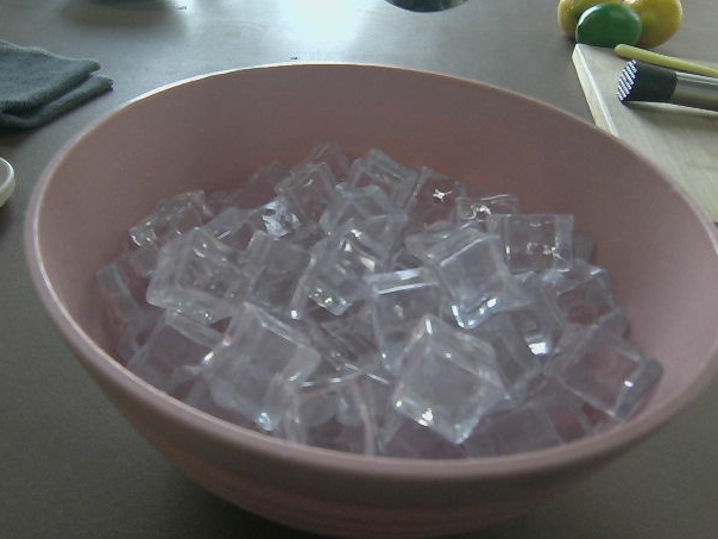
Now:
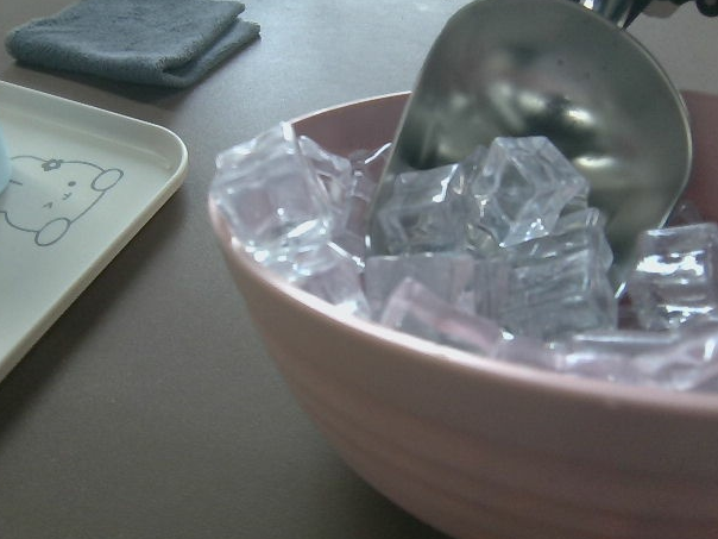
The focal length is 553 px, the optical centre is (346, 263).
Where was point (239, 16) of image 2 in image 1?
[93, 72]
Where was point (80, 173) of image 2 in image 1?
out of view
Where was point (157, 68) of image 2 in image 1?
out of view
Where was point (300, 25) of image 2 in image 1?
[152, 80]
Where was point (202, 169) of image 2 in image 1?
[32, 192]
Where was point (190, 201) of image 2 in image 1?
[14, 217]
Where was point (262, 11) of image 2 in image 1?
[118, 70]
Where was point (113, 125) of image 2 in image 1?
out of view
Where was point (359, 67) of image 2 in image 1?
hidden
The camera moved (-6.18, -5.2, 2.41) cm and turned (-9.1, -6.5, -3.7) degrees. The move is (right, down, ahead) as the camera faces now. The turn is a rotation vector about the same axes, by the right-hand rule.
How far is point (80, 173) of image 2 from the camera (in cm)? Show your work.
Match in image 1: out of view, so can't triangulate
Estimated depth ≈ 29.2 cm
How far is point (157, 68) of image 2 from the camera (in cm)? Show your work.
Match in image 1: out of view, so can't triangulate
Estimated depth ≈ 33.4 cm
